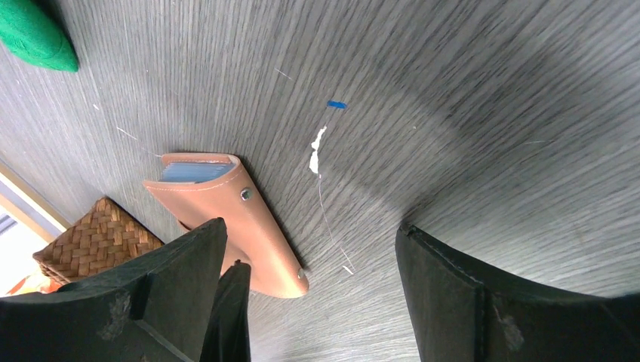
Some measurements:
**For someone behind the camera facing the same way, is the green garment near (32, 35) on their right-hand side?**
No.

**Would taping a card over the left half of the image leave the green garment near (32, 35) mostly uncovered?**
No.

